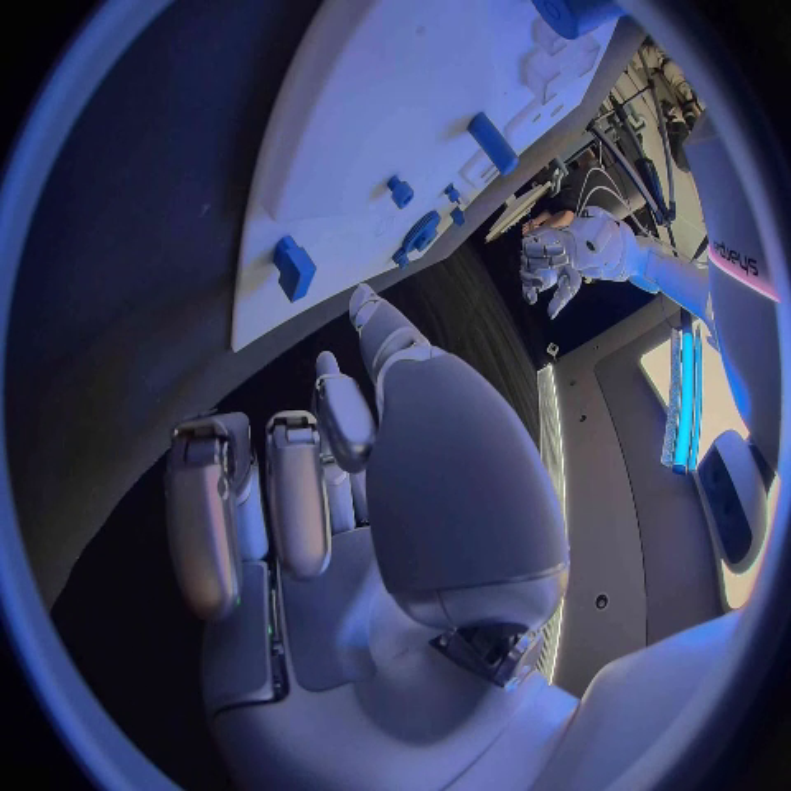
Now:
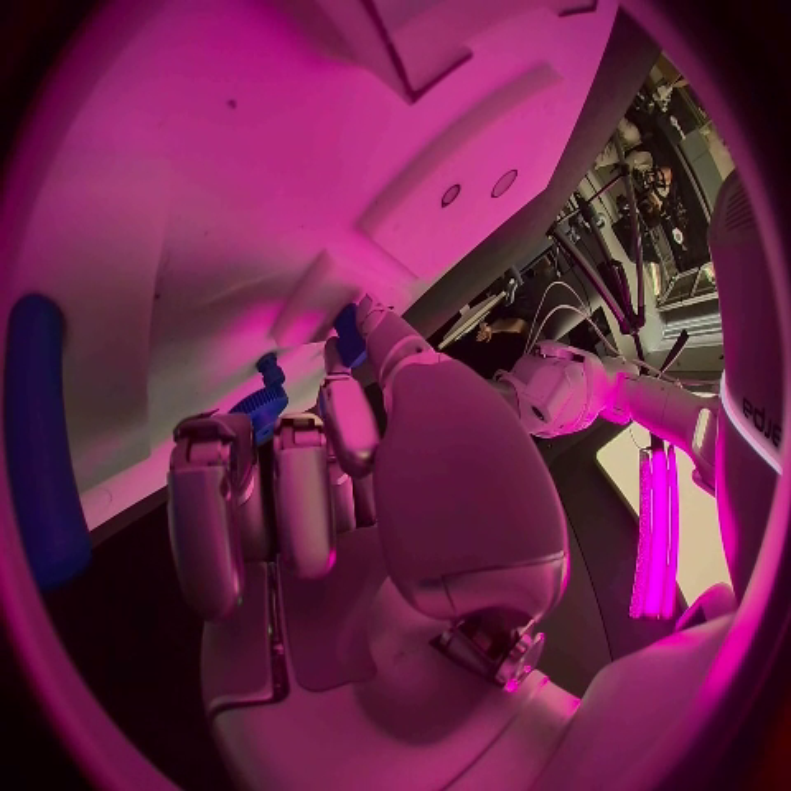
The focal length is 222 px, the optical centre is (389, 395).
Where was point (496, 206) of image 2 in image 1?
[552, 118]
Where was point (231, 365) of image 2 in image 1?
[444, 180]
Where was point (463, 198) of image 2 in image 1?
[540, 117]
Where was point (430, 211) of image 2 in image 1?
[528, 123]
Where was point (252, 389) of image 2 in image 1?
[432, 206]
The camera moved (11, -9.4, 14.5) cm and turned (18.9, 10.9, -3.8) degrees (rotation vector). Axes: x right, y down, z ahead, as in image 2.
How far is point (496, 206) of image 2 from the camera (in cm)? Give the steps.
Same point in image 1: (552, 118)
Lens distortion: too large to triangulate
Depth by eye ≈ 13.5 cm
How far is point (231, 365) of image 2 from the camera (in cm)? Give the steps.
Same point in image 1: (444, 180)
Lens distortion: too large to triangulate
Depth by eye ≈ 10.0 cm
